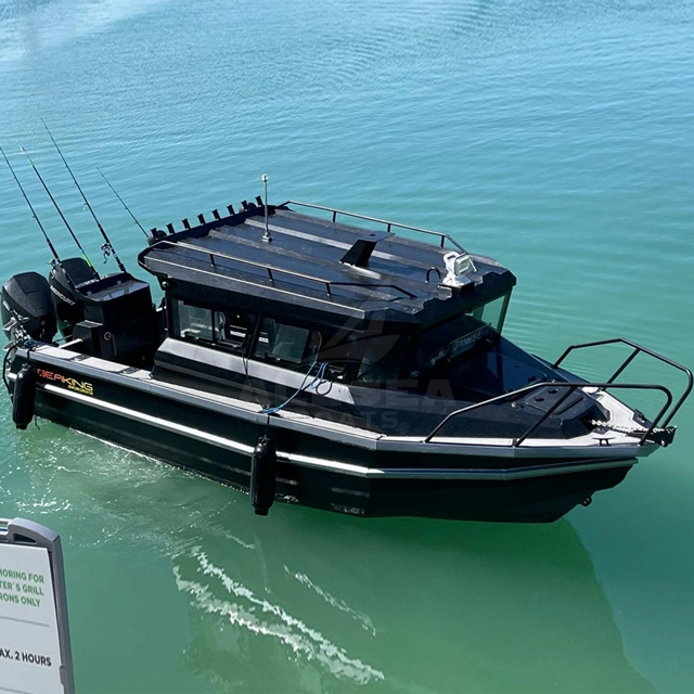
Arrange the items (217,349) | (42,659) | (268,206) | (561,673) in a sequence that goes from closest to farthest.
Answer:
(42,659), (561,673), (217,349), (268,206)

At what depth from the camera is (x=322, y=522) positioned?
8.50 metres

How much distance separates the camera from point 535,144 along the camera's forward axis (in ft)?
62.5

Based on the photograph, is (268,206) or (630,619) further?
(268,206)

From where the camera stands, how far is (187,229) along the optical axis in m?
9.30

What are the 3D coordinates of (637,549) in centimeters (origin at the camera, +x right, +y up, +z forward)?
(262, -183, 800)

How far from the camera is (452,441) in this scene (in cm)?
734

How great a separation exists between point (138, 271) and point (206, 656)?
28.3 feet

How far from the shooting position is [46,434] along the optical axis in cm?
1022

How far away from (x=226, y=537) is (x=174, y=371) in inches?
66.4

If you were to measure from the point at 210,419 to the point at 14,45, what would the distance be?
26.4 m

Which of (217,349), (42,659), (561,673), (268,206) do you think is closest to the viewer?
(42,659)

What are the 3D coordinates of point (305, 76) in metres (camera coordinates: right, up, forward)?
(-1.17, 7.58, 24.78)

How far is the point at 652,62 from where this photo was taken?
24234 millimetres

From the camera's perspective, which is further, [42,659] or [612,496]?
[612,496]

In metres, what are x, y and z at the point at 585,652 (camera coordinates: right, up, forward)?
(1.92, -2.46, 7.14)

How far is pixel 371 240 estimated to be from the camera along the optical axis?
27.0ft

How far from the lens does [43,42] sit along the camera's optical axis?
30.2 metres

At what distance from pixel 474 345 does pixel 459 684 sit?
308 centimetres

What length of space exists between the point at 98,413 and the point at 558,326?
239 inches

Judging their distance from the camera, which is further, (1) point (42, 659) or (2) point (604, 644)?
(2) point (604, 644)

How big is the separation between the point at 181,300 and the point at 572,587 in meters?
4.42

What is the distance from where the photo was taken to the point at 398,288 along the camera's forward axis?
304 inches
